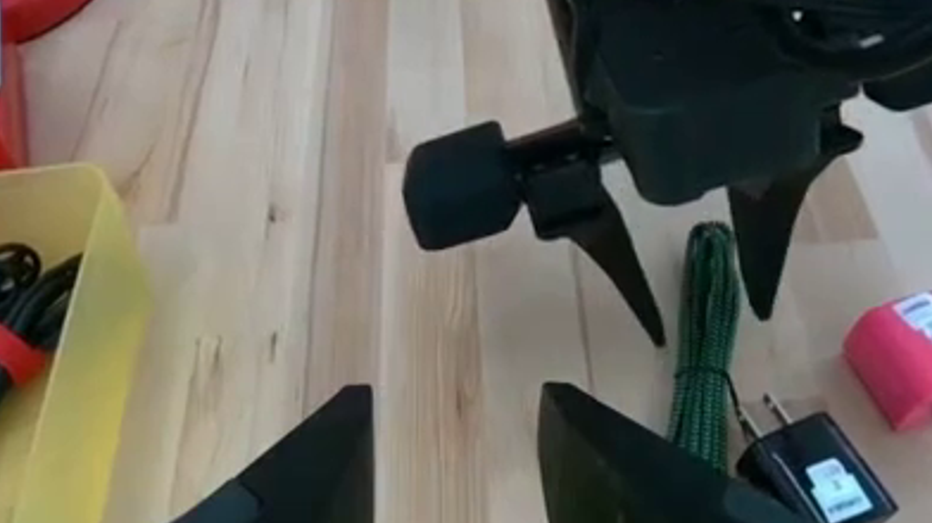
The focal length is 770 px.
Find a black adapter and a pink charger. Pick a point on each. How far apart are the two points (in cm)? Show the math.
Black adapter: at (802, 464), depth ≈ 25.9 cm
Pink charger: at (928, 369), depth ≈ 27.0 cm
Gap in the image plane ≈ 5.9 cm
Depth gap = 27.0 - 25.9 = 1.1 cm
Total distance = √(gap in the image plane² + depth gap²) = √(5.9² + 1.1²) = 6.0 cm
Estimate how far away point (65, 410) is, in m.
0.29
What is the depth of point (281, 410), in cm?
33.6
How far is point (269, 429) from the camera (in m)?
0.33
